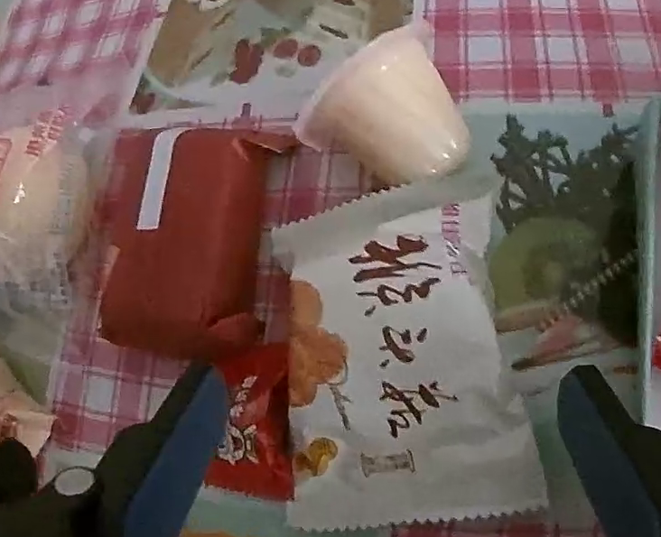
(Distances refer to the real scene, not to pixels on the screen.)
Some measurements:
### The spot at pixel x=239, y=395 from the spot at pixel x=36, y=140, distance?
10.6 centimeters.

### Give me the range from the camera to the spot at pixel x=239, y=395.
14.5 centimeters.

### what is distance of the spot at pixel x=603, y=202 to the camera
14.7 centimeters.

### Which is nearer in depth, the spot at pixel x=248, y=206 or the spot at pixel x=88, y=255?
The spot at pixel x=248, y=206.

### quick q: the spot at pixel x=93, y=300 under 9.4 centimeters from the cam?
No.

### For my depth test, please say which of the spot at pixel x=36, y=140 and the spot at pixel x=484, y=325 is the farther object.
The spot at pixel x=36, y=140.

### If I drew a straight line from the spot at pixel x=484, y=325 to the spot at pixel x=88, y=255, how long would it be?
14.1 centimeters.

